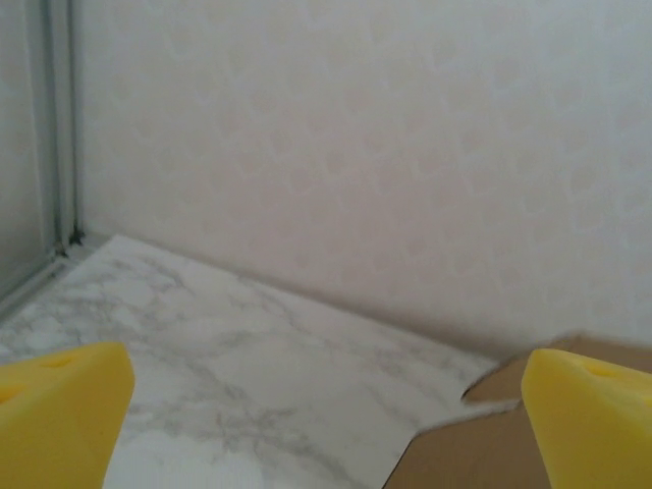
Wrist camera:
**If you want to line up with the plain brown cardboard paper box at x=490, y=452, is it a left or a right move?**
right

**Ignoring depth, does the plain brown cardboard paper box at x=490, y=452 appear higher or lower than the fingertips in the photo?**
lower

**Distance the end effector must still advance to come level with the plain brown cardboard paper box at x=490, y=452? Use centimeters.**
approx. 5.7 centimeters

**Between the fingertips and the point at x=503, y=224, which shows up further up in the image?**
the point at x=503, y=224

